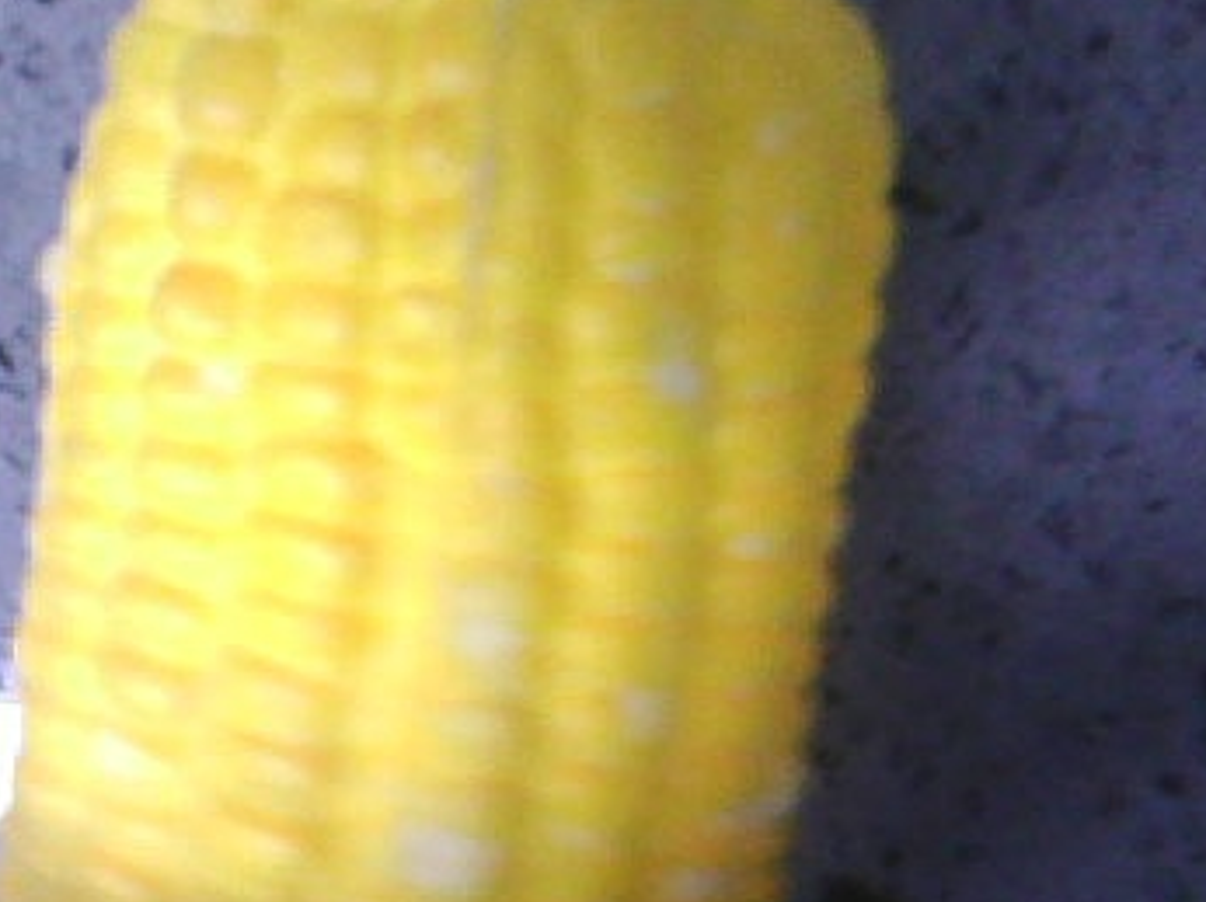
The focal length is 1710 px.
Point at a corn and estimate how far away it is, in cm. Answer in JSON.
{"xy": [454, 611], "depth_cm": 9.3}
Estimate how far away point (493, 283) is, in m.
0.091
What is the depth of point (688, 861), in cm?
9.8
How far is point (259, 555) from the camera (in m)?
0.095
